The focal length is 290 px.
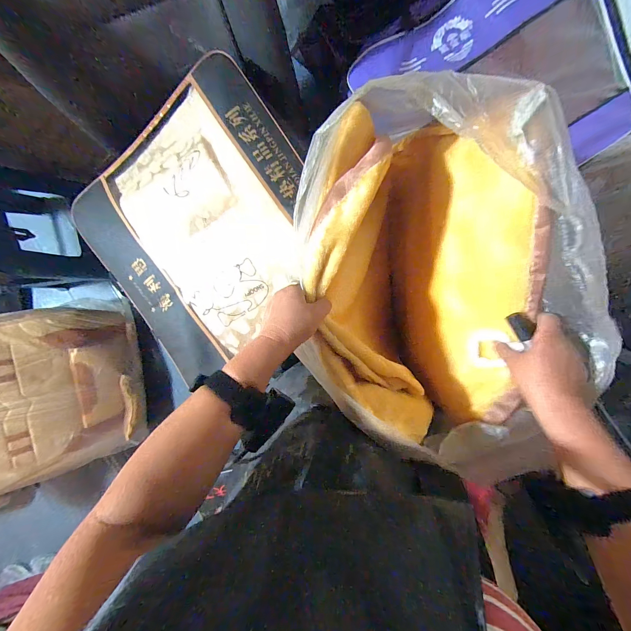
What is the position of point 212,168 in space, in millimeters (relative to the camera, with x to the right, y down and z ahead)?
(-221, -314, 621)

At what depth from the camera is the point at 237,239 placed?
2.054 feet

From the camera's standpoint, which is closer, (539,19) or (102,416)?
(539,19)

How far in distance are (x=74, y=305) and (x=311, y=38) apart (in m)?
1.144

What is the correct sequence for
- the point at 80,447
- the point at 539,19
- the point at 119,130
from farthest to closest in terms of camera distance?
the point at 80,447
the point at 539,19
the point at 119,130

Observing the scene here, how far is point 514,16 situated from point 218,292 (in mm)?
993

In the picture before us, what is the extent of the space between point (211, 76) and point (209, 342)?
55.9cm

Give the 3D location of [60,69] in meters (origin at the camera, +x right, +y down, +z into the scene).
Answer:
(-0.478, -0.460, 0.544)

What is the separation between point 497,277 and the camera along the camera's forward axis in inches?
14.99

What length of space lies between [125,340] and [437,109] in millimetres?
1176

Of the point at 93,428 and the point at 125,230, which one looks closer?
the point at 125,230

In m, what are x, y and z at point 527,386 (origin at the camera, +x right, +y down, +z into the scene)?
(0.245, 0.082, 0.336)

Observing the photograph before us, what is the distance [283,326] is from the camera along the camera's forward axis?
0.320 metres

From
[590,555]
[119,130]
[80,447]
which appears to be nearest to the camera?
[590,555]

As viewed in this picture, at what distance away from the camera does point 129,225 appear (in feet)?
2.146

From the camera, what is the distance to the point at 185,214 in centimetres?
64.1

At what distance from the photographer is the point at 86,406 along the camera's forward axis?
0.989 meters

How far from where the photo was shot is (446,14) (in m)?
0.737

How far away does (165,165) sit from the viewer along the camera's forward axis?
24.98 inches

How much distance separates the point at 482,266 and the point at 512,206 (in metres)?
0.079

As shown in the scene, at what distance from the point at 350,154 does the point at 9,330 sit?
1.076 m

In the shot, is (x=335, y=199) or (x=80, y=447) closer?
(x=335, y=199)

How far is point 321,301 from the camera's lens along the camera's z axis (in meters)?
0.362
